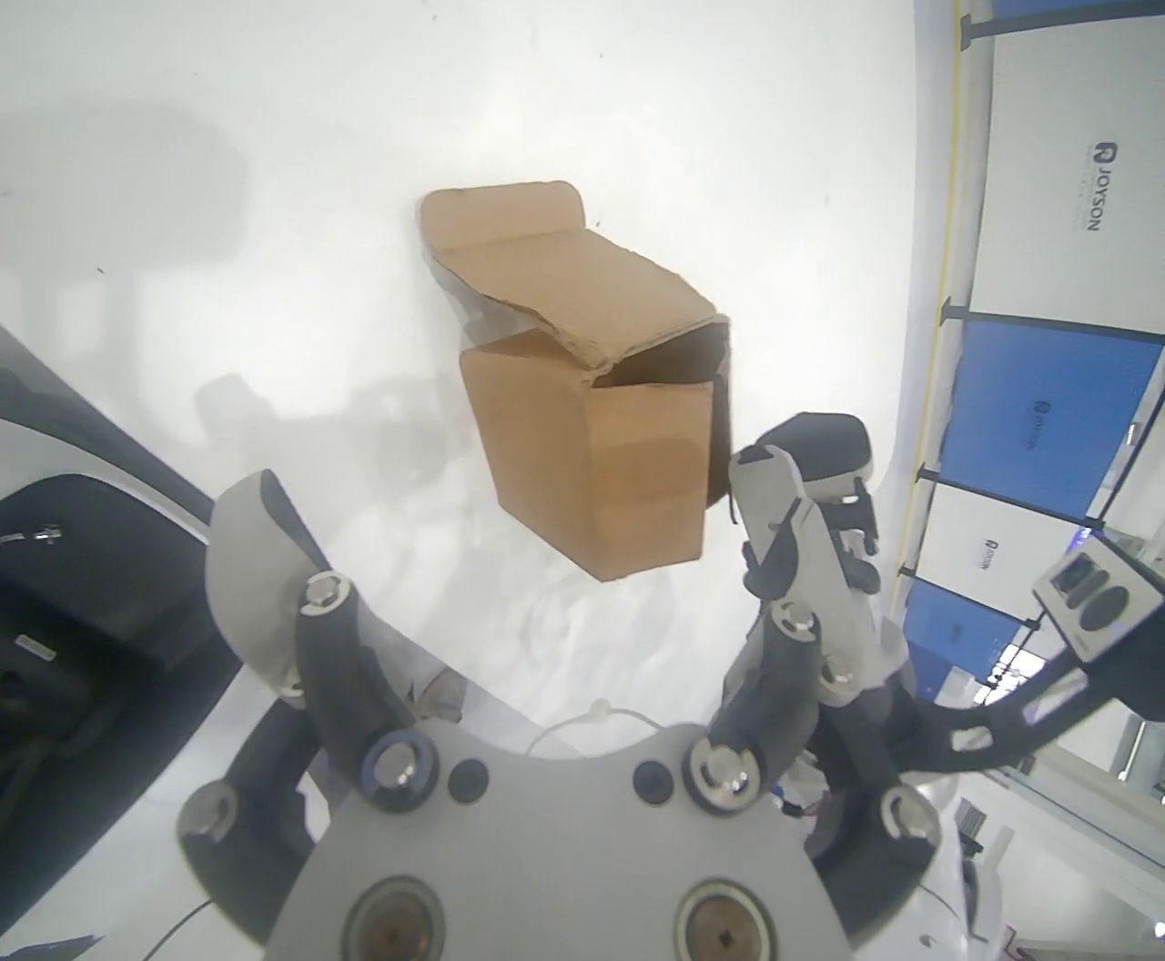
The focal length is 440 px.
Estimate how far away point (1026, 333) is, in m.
2.344
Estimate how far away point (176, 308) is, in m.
0.126
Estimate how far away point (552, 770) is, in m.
0.060
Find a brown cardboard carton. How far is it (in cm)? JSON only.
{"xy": [601, 411], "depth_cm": 13.5}
